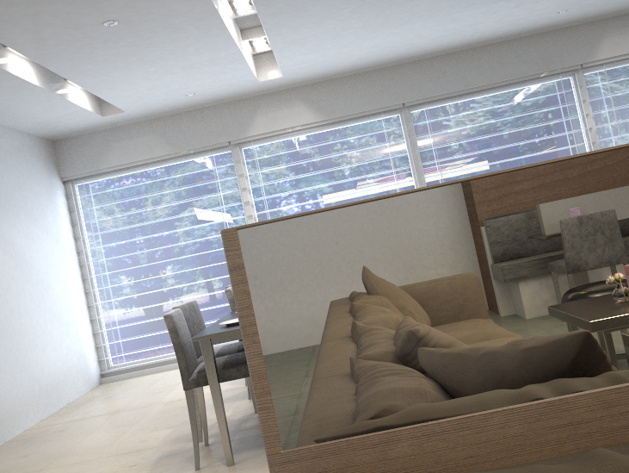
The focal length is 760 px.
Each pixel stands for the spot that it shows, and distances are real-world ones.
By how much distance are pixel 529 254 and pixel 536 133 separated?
690cm

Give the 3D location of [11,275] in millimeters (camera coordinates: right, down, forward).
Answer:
(-2455, 313, 6132)

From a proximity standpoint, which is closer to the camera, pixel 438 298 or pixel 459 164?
pixel 438 298

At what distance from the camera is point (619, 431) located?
1059mm

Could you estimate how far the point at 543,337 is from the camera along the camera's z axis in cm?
107

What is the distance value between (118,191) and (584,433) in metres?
7.19

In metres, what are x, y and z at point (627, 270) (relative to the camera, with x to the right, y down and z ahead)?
(0.43, 0.05, 1.06)

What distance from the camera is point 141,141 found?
762cm

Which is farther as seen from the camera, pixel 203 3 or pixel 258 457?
pixel 203 3

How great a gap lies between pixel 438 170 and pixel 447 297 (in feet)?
22.0

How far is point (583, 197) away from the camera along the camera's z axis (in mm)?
1062

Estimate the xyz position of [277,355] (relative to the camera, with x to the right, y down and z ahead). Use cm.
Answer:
(-5, 17, 108)

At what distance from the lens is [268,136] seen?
7.65 meters

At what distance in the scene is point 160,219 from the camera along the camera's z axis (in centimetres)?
769

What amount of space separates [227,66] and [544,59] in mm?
3246

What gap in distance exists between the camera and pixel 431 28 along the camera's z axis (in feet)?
20.8

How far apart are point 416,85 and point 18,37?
413 centimetres

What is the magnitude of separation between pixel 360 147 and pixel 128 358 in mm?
3196

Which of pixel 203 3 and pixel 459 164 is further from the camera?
pixel 459 164

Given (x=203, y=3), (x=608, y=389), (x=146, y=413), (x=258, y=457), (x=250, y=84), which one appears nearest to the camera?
(x=608, y=389)

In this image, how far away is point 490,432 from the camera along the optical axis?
107 centimetres

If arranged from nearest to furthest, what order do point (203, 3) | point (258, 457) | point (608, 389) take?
point (608, 389) → point (258, 457) → point (203, 3)

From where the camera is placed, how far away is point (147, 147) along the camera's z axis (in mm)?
7613
